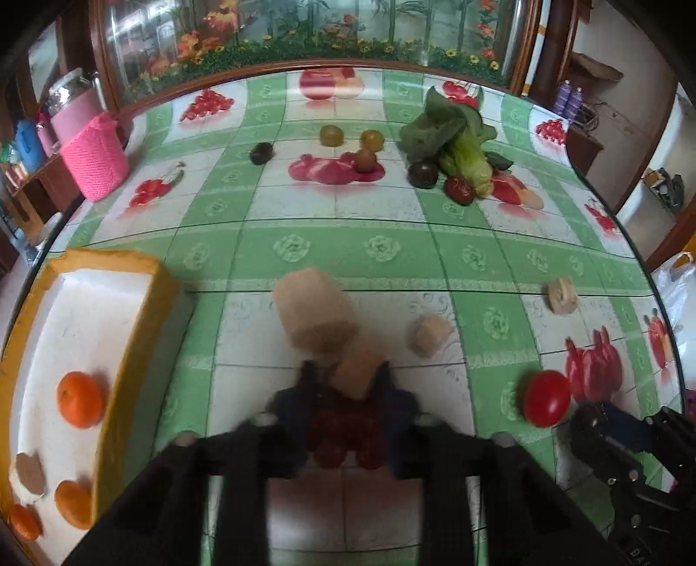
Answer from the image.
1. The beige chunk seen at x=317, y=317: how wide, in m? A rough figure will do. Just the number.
0.03
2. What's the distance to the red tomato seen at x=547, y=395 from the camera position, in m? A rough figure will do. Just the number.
0.10
